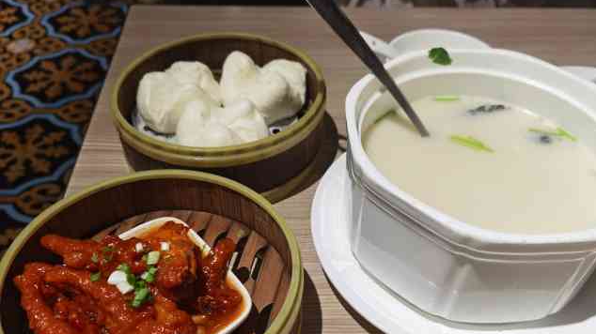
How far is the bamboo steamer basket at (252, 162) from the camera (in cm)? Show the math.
Endpoints: (114, 122), (335, 122)
Real span ≈ 19.4 cm
Apparent span = 335 - 114 = 221 px
Focal length ≈ 510 px
Distance = focal length * real span / apparent span = 510 * 19.4 / 221 = 44.8 cm
